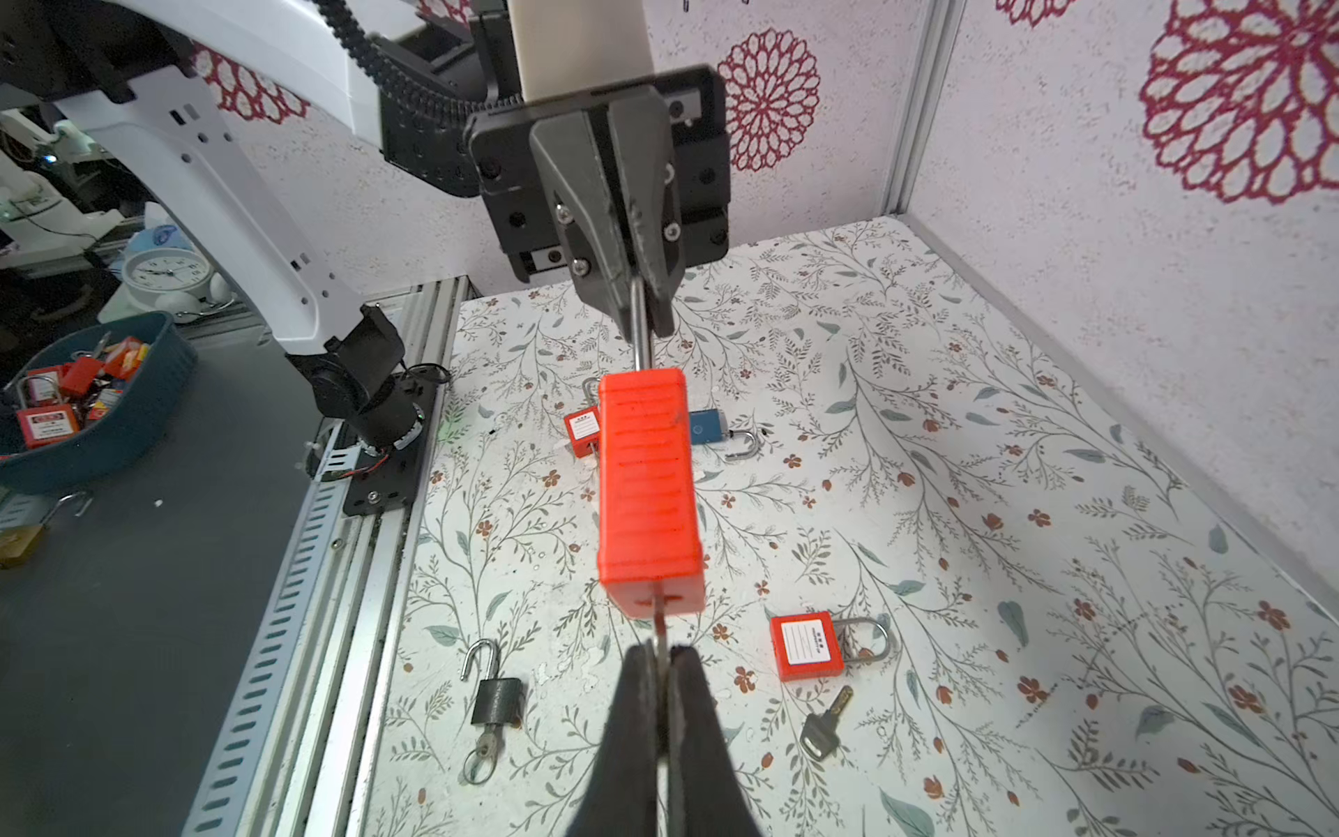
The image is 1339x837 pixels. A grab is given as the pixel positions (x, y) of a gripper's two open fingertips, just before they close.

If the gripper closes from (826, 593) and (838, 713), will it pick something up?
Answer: Yes

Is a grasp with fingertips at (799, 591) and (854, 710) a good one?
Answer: Yes

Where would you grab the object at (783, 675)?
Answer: [[819, 603], [842, 695]]

